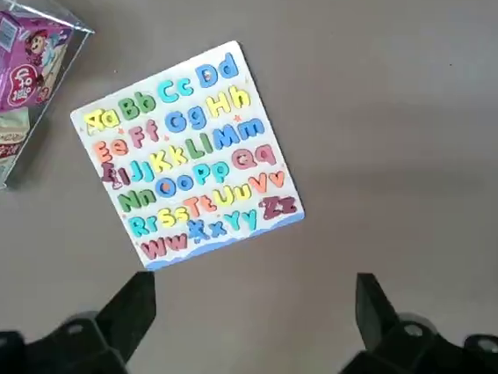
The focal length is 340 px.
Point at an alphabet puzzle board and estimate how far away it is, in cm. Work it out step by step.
Position in the image: (186, 154)
Edges: (152, 76), (221, 247)
Span in pixels = sqrt((221 - 152)**2 + (247 - 76)**2) = 184 px
True span ~ 30.1 cm
Depth = focal length * true span / span in pixels = 340 * 30.1 / 184 = 55.6 cm
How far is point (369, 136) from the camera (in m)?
0.535
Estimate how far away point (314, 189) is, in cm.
55.9
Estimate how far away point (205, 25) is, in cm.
51.0
